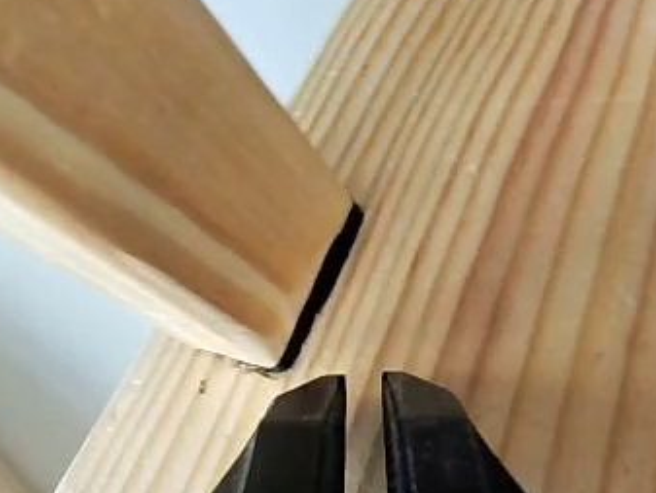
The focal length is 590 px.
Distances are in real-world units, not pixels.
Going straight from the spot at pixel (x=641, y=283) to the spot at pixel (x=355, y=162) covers 6.4 cm.
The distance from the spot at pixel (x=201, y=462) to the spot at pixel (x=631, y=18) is 13.1 cm.
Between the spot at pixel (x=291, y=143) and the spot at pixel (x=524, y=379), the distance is 5.8 cm.
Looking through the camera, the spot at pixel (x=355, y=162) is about 13.6 cm away.
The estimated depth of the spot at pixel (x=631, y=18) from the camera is 13.9 cm.
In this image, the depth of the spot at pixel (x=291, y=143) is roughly 11.0 cm.
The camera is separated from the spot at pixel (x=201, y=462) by 10.4 cm.
